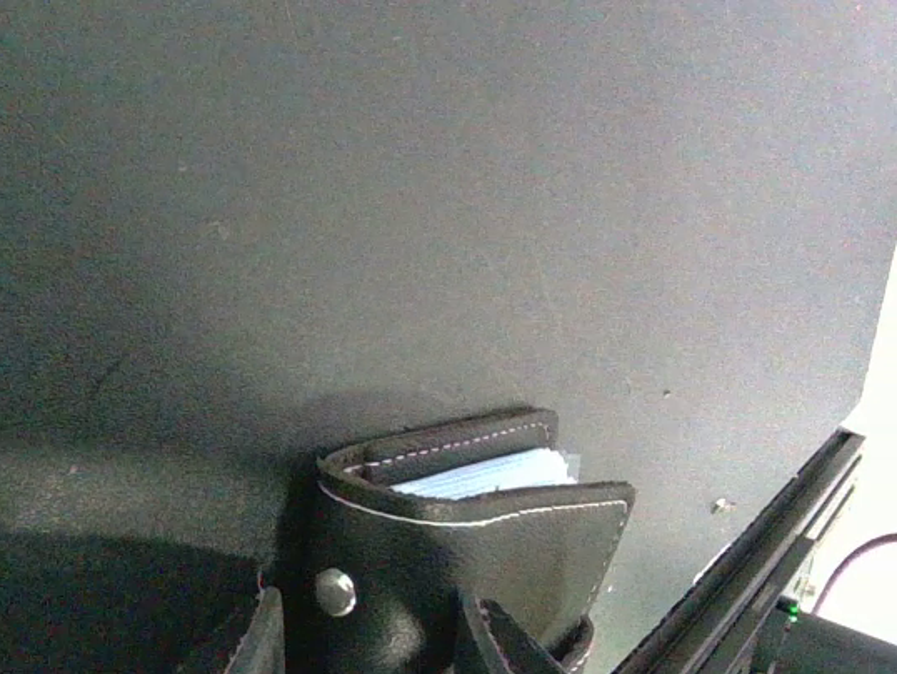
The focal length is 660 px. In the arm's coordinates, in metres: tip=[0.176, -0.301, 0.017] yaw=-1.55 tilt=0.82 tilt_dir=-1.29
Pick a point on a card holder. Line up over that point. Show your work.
Card holder: at (481, 541)
Where the gripper would land: (369, 631)
Offset right in the image ≈ 0.011 m
Offset up in the image ≈ 0.015 m
Image right, in the arm's axes = (cos(yaw), sin(yaw)) = (cos(-1.55), sin(-1.55)) = (0.021, -1.000)
Image up, in the arm's axes = (-sin(yaw), cos(yaw)) = (1.000, 0.021)
Move = offset right · image right + offset up · image up = 0.011 · (0.021, -1.000) + 0.015 · (1.000, 0.021) = (0.015, -0.011) m
Goal = tip + move = (0.176, -0.301) + (0.015, -0.011) = (0.191, -0.312) m
Length of the move = √(0.015² + (-0.011)²) = 0.019 m
Lined up before the move (within 0.02 m)? 0.019 < 0.02, so yes
